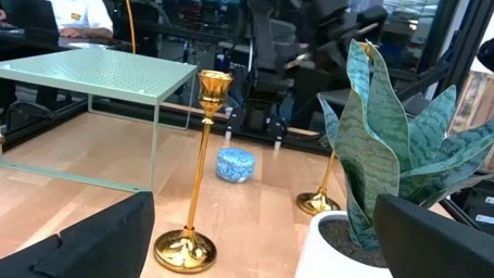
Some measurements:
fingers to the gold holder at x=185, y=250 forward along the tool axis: 210 millimetres
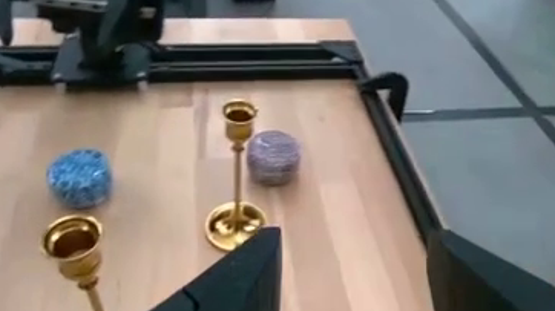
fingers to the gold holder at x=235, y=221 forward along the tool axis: 375 millimetres
